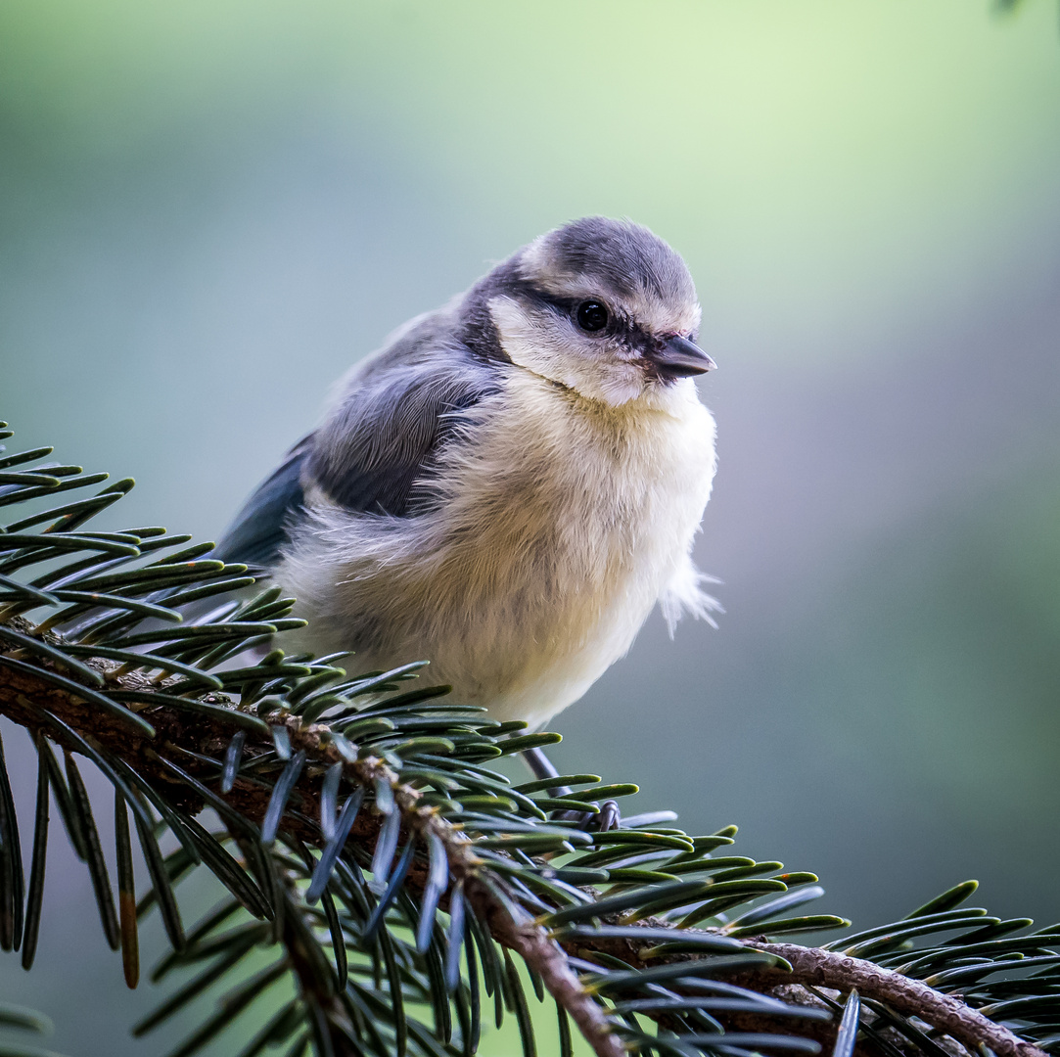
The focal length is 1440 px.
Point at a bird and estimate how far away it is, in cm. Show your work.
Location: (506, 480)
Opposite edges: (323, 653), (688, 271)
Span in the image = √((688 - 323)² + (653 - 271)²) = 528 px
Actual span ≈ 6.0 cm
Distance from the camera = focal length · actual span / span in the image = 1440 · 6.0 / 528 = 16.4 cm
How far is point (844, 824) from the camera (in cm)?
20.9
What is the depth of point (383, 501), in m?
0.16
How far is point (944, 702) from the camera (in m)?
0.21
